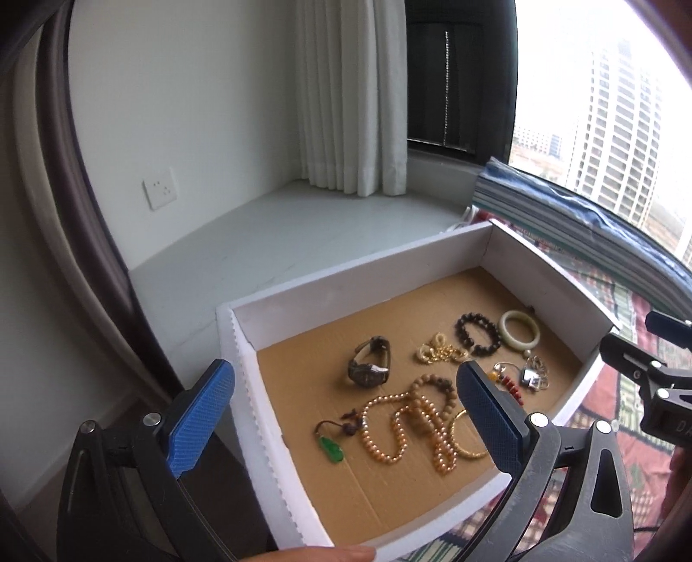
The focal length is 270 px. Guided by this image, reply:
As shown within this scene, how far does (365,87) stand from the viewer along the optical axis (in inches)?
21.82

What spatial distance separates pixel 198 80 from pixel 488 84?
2.672 feet

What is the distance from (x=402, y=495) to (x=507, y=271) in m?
0.408

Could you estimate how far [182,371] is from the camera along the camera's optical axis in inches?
13.89

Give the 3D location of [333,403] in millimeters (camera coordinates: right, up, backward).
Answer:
(-13, -145, -309)

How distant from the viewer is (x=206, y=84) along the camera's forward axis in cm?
49.9

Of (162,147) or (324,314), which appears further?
(162,147)

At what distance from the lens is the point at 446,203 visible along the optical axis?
72.9cm

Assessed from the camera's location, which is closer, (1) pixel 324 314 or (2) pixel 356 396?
(2) pixel 356 396

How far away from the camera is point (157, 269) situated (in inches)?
22.27

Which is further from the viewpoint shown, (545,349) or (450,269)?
(450,269)

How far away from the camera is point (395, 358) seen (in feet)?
1.159

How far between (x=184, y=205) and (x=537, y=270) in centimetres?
85.4

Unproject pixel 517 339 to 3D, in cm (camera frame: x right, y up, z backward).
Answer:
(27.5, -8.5, -35.5)

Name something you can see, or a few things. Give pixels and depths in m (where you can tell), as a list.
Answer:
- green pendant [331, 450]: 0.261 m
- pearl necklace [368, 432]
- shallow white box [242, 359]: 0.260 m
- watch [370, 363]
- white window ledge [259, 241]

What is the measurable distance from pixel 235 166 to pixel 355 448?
31.05 inches

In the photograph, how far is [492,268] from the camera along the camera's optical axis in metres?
0.463

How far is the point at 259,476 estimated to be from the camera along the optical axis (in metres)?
0.160
